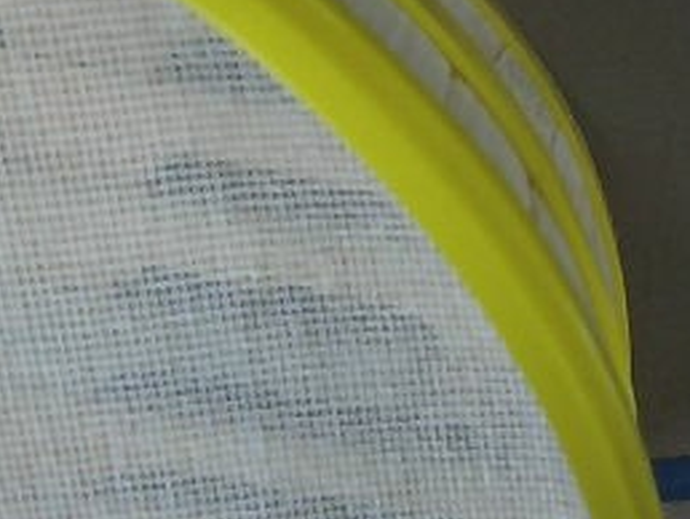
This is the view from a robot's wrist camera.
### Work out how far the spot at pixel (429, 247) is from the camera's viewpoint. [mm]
151 millimetres

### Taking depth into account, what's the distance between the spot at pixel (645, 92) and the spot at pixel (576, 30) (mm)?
18 millimetres

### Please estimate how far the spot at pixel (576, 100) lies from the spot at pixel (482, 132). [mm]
116 millimetres

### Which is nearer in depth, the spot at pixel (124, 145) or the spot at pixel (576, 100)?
the spot at pixel (124, 145)

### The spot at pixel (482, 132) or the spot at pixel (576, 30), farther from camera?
the spot at pixel (576, 30)

